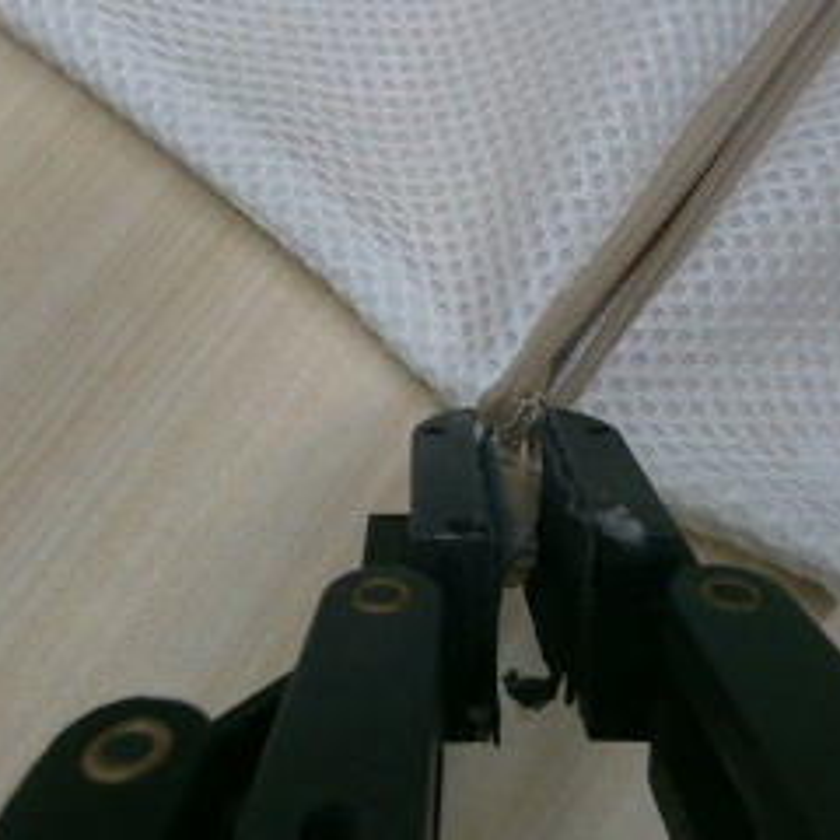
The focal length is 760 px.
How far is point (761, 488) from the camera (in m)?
0.117
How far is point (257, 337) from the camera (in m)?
0.133
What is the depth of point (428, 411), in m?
0.121
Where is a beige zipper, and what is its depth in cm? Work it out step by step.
Pixel: (589, 316)
Edges: (644, 194), (694, 232)
Apparent size = √((694 − 644)² + (232 − 194)²) = 63 px
Real size ≈ 1.1 cm
Distance from the camera = focal length × real size ÷ apparent size = 760 × 1.1 ÷ 63 = 13.3 cm
